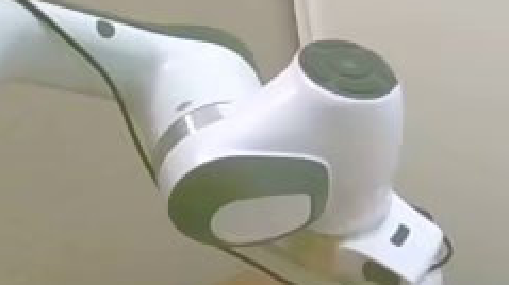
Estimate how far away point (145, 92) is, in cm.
61.5
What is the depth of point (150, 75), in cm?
61.2
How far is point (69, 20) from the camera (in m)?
0.56
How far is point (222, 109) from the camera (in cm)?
57.6
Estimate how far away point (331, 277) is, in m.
0.71
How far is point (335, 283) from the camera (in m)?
0.72
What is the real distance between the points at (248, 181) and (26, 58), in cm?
16.3
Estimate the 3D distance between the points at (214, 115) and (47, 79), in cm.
11.6
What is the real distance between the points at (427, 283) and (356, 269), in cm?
6.2
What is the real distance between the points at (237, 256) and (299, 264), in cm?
6.7
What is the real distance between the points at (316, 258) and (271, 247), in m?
0.08
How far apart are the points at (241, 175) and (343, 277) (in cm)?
19.3
